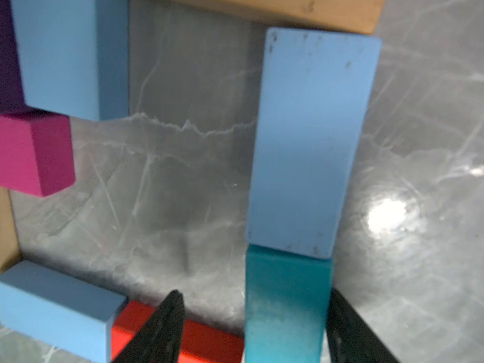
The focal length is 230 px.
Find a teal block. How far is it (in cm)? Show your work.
Position in the image: (288, 280)
Edge pixels: (245, 313), (326, 315)
Size in pixels = √((326 − 245)² + (315 − 313)²) = 81 px
True size ≈ 2.8 cm
Distance = focal length × true size ÷ size in pixels = 230 × 2.8 ÷ 81 = 8.0 cm
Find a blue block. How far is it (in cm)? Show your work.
Position in the image: (318, 69)
Edge pixels: (257, 129), (356, 149)
Size in pixels = √((356 − 257)² + (149 − 129)²) = 101 px
True size ≈ 2.7 cm
Distance = focal length × true size ÷ size in pixels = 230 × 2.7 ÷ 101 = 6.1 cm
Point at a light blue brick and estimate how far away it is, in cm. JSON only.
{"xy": [70, 12], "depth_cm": 6.6}
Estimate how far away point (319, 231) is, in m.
0.071
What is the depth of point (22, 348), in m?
0.148
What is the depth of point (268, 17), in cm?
6.4
